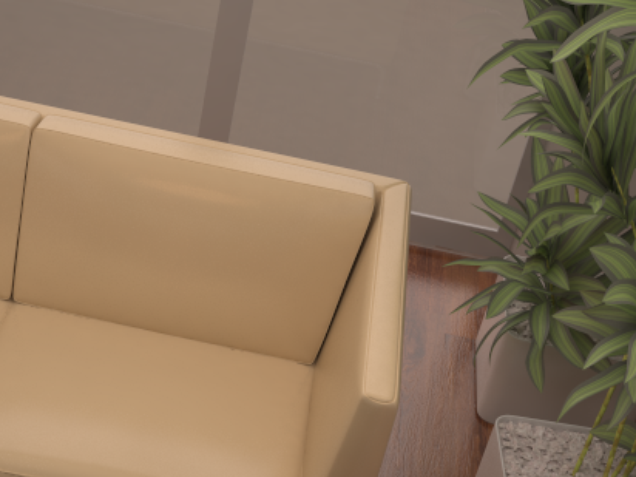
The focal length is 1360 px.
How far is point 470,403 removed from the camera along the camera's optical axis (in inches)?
155

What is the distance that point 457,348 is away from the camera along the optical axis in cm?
415

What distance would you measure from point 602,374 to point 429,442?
101cm

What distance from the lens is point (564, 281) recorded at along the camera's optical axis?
11.0 feet

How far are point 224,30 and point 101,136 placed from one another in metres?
1.19

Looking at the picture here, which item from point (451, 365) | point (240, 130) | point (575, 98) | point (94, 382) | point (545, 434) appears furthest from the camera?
point (240, 130)

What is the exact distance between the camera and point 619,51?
120 inches

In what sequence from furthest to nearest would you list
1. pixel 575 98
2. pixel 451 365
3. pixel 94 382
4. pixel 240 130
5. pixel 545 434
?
pixel 240 130
pixel 451 365
pixel 545 434
pixel 94 382
pixel 575 98

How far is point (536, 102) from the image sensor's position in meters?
3.71

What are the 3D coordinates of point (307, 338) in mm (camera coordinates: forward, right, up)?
(3251, -25, -240)

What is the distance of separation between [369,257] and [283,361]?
15.9 inches

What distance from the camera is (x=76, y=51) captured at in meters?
4.31

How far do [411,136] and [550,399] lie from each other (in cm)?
101

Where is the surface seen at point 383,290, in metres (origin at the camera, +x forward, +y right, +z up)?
(2.89, 0.14, -0.11)

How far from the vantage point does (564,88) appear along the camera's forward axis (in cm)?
273

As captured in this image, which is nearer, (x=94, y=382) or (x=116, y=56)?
(x=94, y=382)

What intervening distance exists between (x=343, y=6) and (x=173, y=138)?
3.61 feet

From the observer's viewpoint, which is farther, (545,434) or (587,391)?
(545,434)

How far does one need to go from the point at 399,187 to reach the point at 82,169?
0.75m

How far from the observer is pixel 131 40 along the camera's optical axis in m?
4.27

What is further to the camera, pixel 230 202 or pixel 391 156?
pixel 391 156

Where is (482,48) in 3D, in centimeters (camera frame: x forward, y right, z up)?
(420, 49, 57)

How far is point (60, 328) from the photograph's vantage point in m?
3.20
